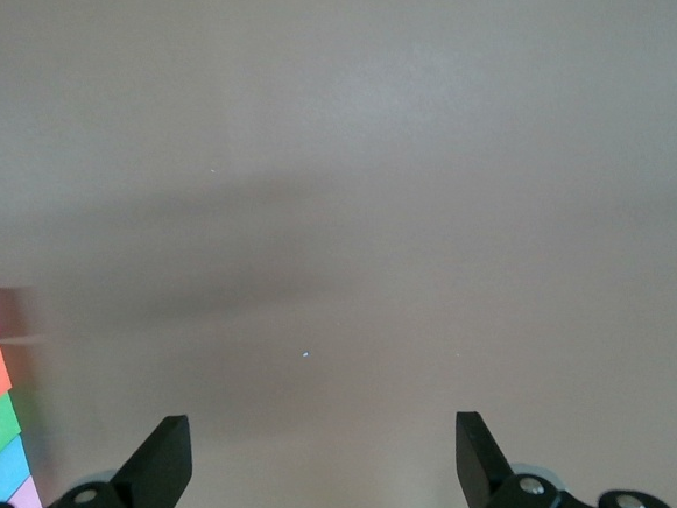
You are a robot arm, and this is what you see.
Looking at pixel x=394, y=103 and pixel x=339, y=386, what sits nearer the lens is pixel x=394, y=103.
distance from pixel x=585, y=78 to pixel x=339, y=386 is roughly 46.9 cm
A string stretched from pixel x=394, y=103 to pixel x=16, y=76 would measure 39.9 cm.
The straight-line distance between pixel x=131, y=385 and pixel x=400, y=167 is 42.9 cm.
